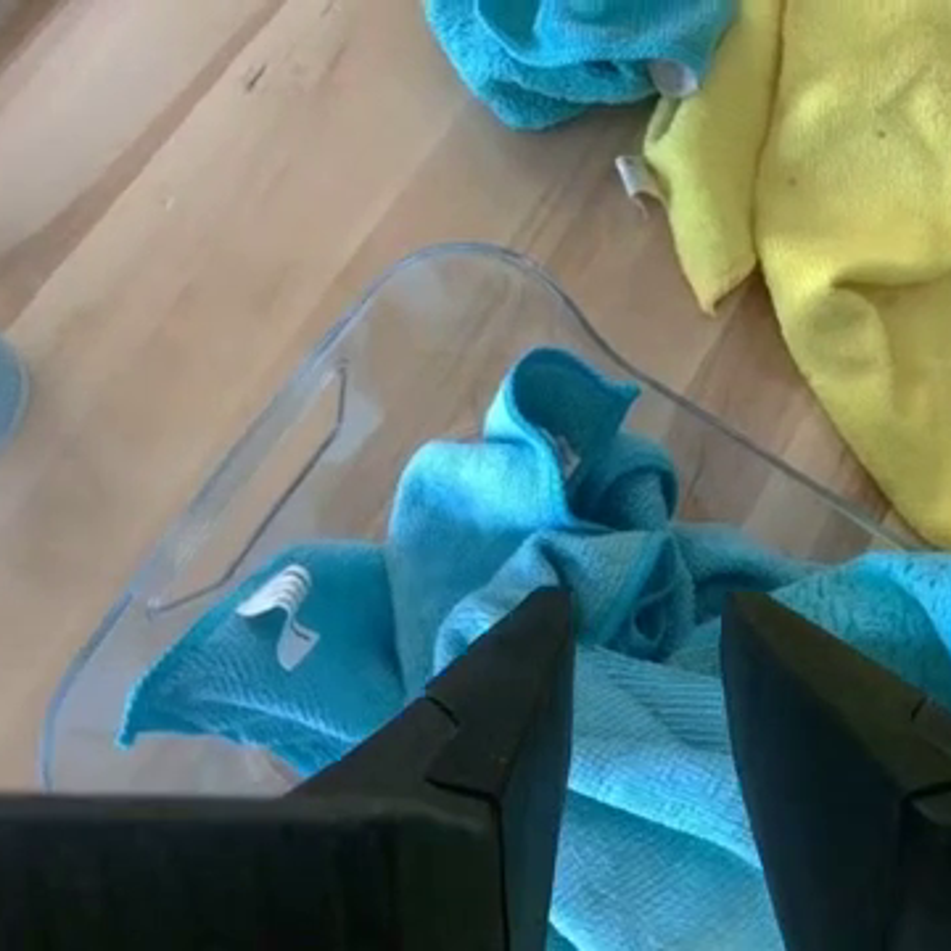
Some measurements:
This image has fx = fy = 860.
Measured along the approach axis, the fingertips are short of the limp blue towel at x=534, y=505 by 12.0cm.
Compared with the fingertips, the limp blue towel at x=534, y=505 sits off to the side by 2.3cm to the left.
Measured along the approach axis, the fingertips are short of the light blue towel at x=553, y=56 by 22.0cm.
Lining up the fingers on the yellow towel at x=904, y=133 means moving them 10.9cm to the right and 7.0cm up.
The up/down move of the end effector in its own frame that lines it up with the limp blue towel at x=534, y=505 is 3.0cm down.
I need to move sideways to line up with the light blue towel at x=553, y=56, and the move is 2.0cm to the left.
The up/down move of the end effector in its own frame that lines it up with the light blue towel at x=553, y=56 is 9.2cm up.
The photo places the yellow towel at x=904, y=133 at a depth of 31.4cm.
